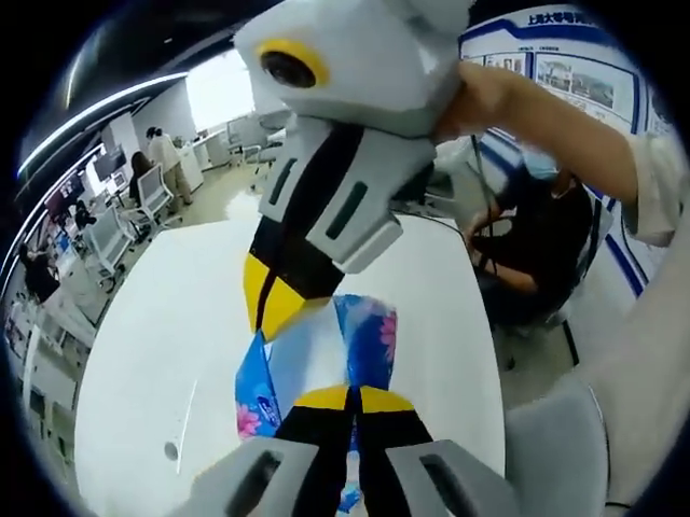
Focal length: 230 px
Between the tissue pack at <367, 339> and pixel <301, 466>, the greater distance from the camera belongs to the tissue pack at <367, 339>.
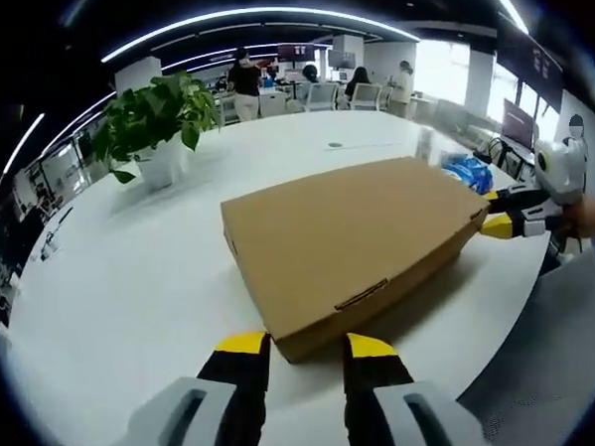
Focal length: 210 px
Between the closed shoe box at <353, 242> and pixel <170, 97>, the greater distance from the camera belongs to pixel <170, 97>.
